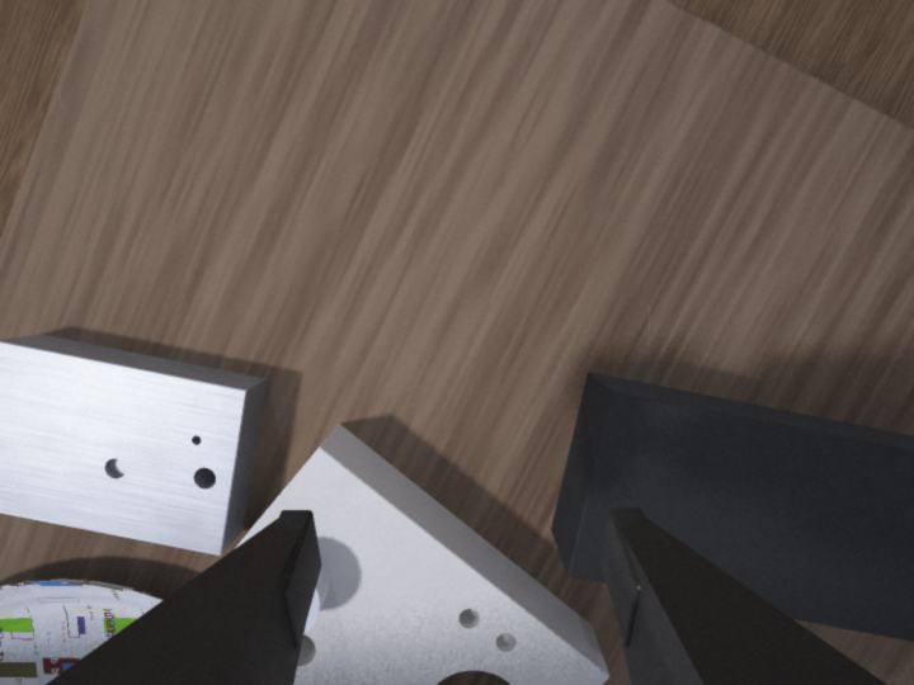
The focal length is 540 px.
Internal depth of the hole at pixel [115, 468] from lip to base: 0.4 cm
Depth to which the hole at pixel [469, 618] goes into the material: 0.7 cm
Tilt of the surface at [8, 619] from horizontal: 17 deg
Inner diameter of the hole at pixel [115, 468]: 0.9 cm
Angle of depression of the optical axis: 83 deg
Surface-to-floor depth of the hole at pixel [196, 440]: 0.6 cm
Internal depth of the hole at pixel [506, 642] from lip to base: 0.4 cm
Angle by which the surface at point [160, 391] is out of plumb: 90 deg
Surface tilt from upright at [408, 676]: 90 deg
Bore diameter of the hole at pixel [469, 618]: 0.9 cm
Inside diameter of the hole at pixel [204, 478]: 1.0 cm
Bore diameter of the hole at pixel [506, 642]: 0.9 cm
